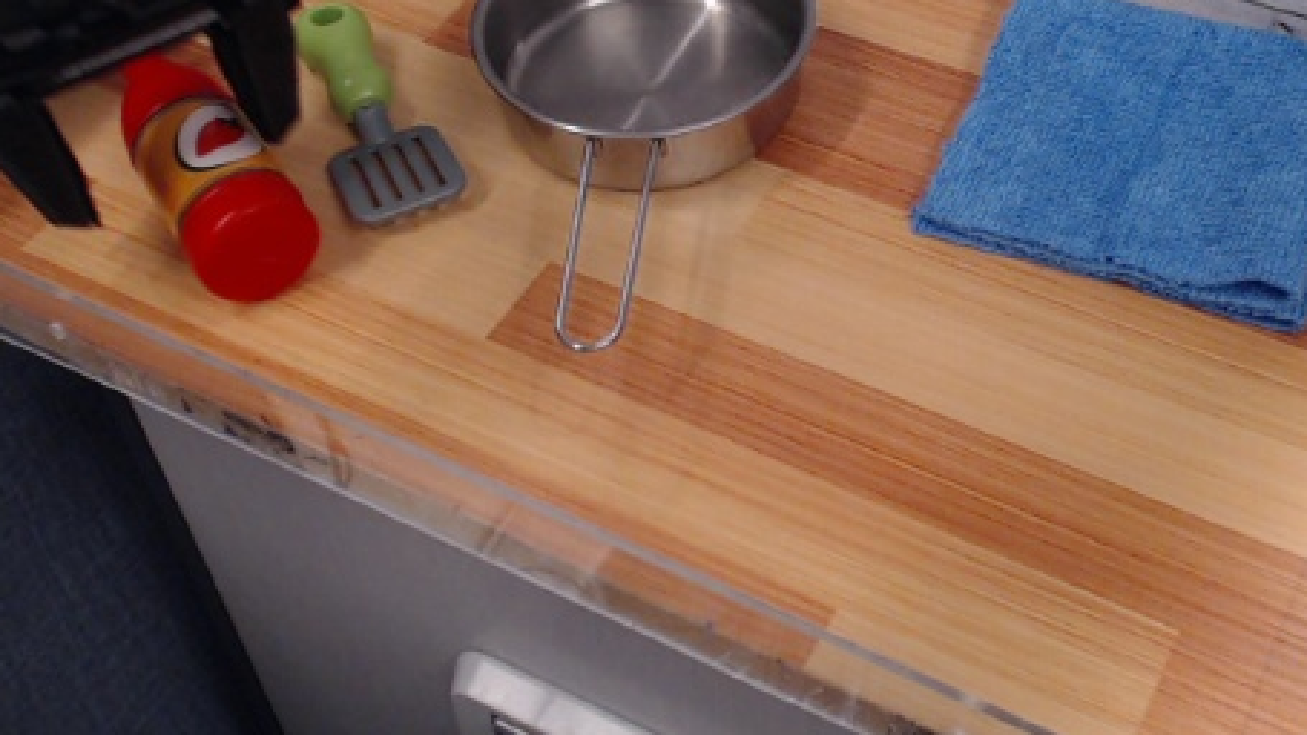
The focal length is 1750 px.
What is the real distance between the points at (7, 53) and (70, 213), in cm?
4.4
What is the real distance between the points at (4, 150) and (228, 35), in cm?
6.6
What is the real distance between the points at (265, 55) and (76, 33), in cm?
4.6
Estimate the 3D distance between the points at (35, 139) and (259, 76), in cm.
5.7
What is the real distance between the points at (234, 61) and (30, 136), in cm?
6.3
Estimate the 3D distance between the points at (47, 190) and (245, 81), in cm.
6.0
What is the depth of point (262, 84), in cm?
45.8
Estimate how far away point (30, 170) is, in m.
0.431
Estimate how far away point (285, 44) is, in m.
0.453
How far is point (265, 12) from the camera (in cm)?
44.4
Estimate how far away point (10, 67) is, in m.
0.427
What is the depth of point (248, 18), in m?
0.442
